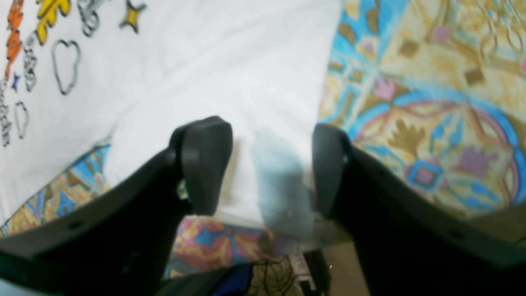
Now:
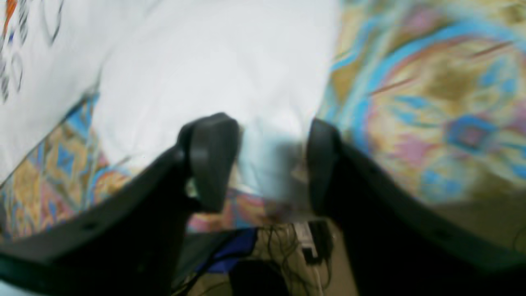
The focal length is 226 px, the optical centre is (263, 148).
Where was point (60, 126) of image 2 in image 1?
[63, 174]
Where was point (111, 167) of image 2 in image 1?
hidden
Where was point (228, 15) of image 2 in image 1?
[228, 81]
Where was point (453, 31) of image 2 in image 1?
[402, 98]
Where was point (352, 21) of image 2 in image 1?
[327, 89]
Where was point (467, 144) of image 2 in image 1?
[423, 183]
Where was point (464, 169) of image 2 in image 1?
hidden
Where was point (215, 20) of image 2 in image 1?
[216, 85]
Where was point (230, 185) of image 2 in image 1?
[232, 224]
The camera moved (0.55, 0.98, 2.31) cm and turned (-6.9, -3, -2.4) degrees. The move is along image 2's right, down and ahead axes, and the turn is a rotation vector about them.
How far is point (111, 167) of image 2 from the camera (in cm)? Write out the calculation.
In image 1: hidden, so can't triangulate
Depth by eye ≈ 19.1 cm
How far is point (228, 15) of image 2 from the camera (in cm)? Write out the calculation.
In image 1: (228, 81)
Lens distortion: small
Corrected for the turn = (228, 81) rotated by (6.9, 3, 2.4) degrees = (242, 49)
Shift in y = 49 - 15 = 34 px
Pixels from centre = 49 - 148 = -99 px
Depth = (focal length · move down - pixels from centre · move ahead) / shift = (226 · 0.98 - (-99) · 2.31) / 34 = (221.48 - (-228.69)) / 34 = 450.17 / 34 = 13.2 cm
